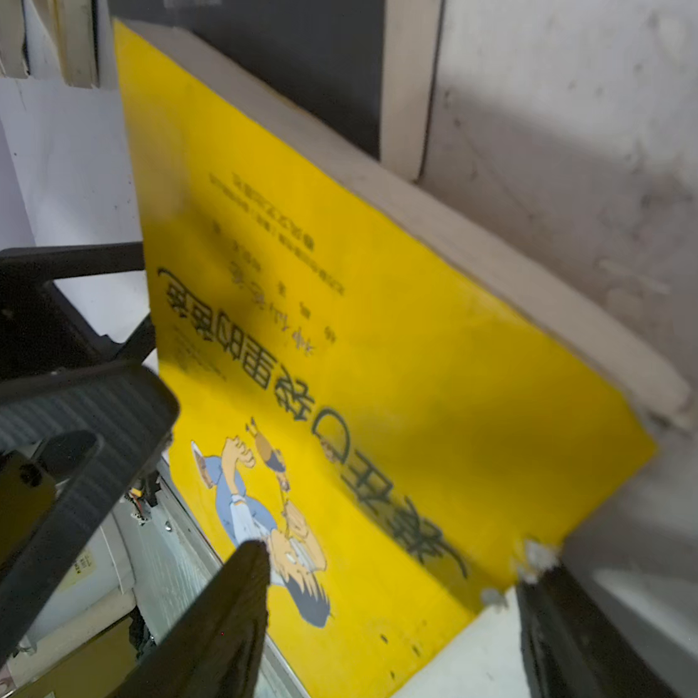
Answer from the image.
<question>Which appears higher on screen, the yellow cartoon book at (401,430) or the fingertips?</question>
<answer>The yellow cartoon book at (401,430).</answer>
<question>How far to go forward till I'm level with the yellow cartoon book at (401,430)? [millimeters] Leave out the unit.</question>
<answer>6</answer>
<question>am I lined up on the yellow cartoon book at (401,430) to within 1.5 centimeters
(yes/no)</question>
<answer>No.</answer>
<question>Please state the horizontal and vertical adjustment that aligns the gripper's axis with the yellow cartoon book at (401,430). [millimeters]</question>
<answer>right: 5; up: 29</answer>
